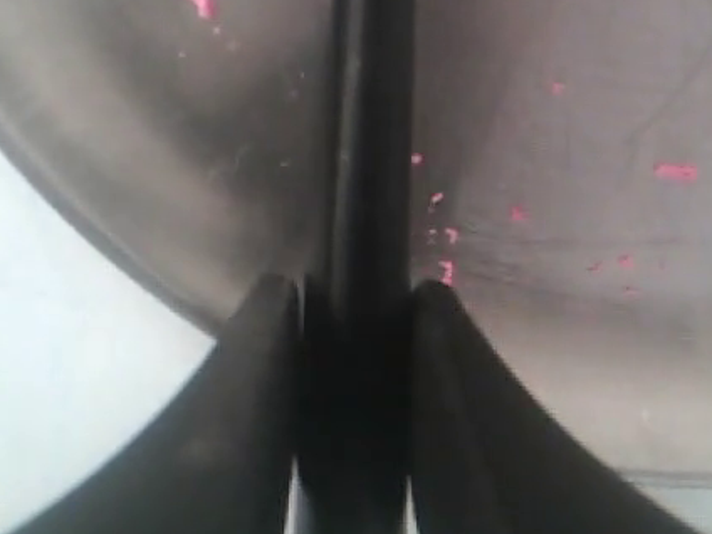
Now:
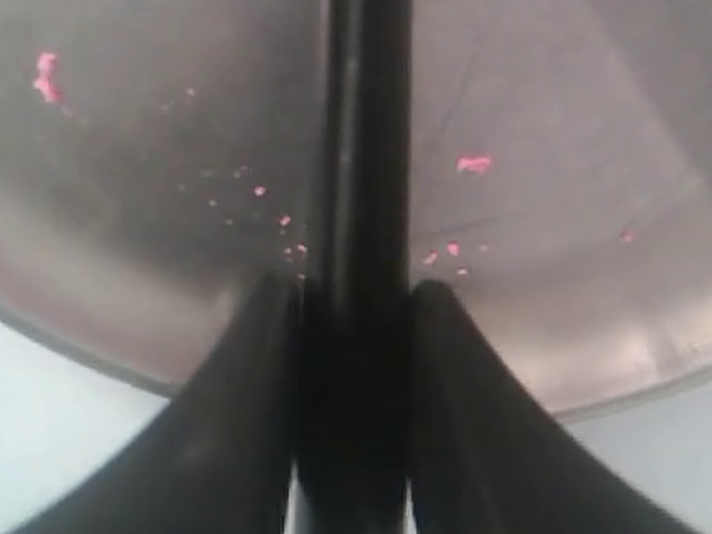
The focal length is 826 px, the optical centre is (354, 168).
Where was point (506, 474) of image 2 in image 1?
on the gripper
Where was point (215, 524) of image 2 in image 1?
on the gripper
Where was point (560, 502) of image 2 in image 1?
on the gripper
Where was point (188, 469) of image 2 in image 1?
on the gripper
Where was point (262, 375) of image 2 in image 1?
on the gripper
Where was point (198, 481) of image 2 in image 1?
on the gripper
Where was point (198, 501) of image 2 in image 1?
on the gripper
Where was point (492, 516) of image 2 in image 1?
on the gripper
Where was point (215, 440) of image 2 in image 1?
on the gripper
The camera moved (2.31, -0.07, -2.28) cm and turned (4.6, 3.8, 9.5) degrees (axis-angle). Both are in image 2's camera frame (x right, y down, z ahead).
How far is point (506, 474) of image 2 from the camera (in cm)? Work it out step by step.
Same point in image 1: it moves with the camera, so can't triangulate
Estimated depth ~ 7.5 cm
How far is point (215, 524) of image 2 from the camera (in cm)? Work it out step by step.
Same point in image 1: it moves with the camera, so can't triangulate
Estimated depth ~ 6.8 cm
